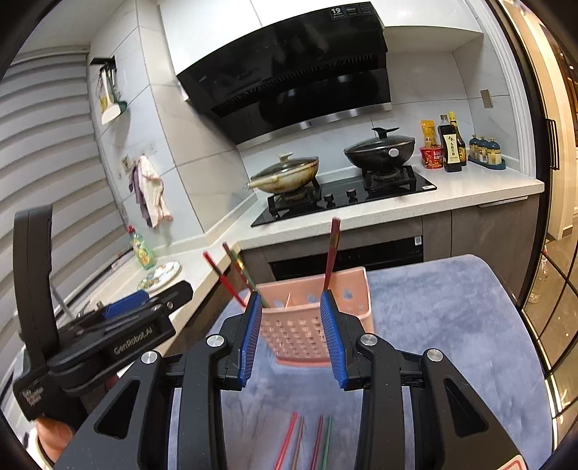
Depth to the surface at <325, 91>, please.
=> 35.0 inches
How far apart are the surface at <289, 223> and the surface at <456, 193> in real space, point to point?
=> 24.5 inches
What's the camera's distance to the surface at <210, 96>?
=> 32.1 inches
